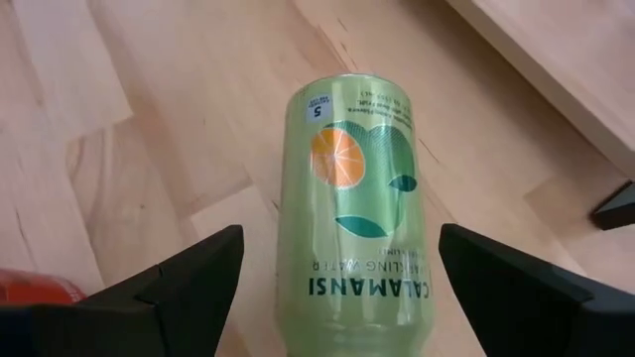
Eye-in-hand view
Prompt: Of the point at (500, 282) and the green can at (362, 198), which one is farther from the camera?
Response: The green can at (362, 198)

Prompt: is the point at (419, 165) closer than 6 inches to the camera
Reply YES or NO.
Response: NO

Prompt: Find the distance between the point at (47, 231) and the point at (135, 17). Answer in inches.
Response: 6.3 inches

Prompt: How far back from the lens is the point at (334, 269) (inches)?
Response: 4.1 inches

Prompt: Estimate how far from the lens the point at (371, 163) is. Answer in inches.
Response: 4.7 inches

Prompt: How far off is the point at (135, 17) from whoever took this picture (inches)?
Response: 9.2 inches

Prompt: Tell me which of the point at (301, 200) and the point at (47, 231) is more distant from the lens.
Response: The point at (47, 231)

Prompt: Length of the straight line joining the point at (301, 200) and the green can at (362, 198) (inches)?
Response: 0.9 inches

